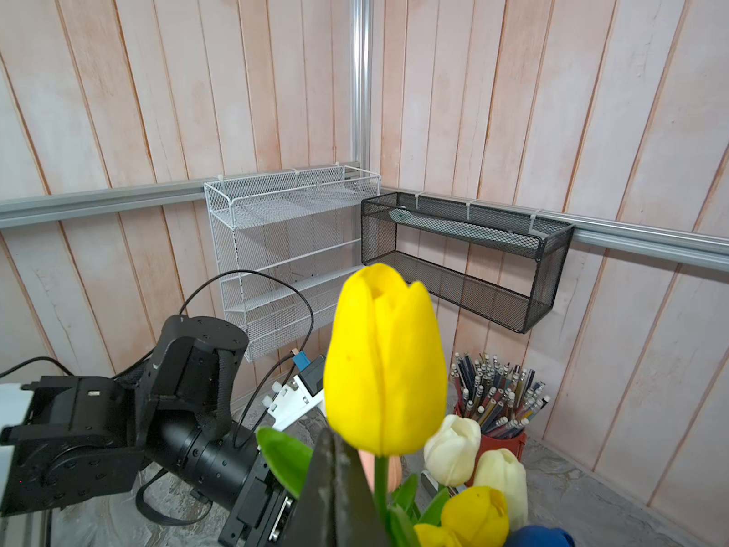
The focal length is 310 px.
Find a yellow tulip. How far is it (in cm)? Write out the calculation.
Position in the image: (474, 519)
Edge pixels: (441, 516), (507, 516)
Apparent size = 507 - 441 = 66 px
Real size ~ 3.8 cm
Depth = focal length * real size / apparent size = 310 * 3.8 / 66 = 17.8 cm
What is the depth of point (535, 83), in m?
0.46
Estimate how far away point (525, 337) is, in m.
0.58
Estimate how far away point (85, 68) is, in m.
0.44
